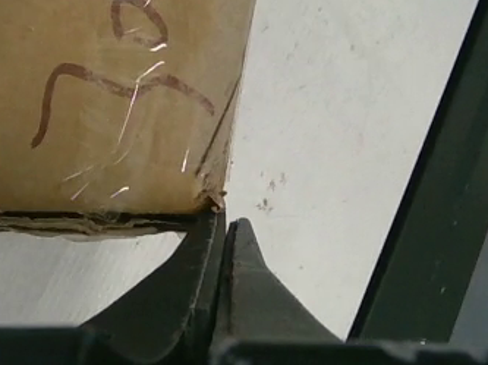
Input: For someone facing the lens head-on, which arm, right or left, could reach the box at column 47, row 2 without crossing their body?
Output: Right
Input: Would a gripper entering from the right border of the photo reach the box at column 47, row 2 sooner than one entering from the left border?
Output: No
